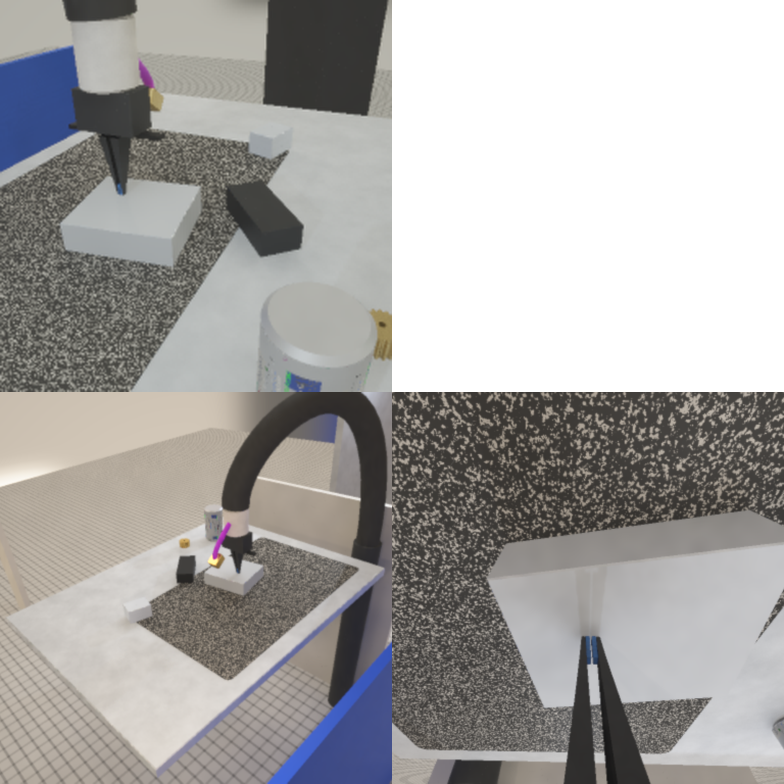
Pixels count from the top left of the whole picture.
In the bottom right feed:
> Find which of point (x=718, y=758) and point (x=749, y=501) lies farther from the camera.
point (x=718, y=758)
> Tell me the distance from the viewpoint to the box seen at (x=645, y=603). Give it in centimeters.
11.2
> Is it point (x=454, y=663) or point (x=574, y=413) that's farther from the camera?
point (x=454, y=663)
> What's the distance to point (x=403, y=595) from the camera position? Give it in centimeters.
14.7
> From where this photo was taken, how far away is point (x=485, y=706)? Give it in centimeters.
24.4
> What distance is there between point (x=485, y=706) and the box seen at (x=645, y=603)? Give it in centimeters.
23.5
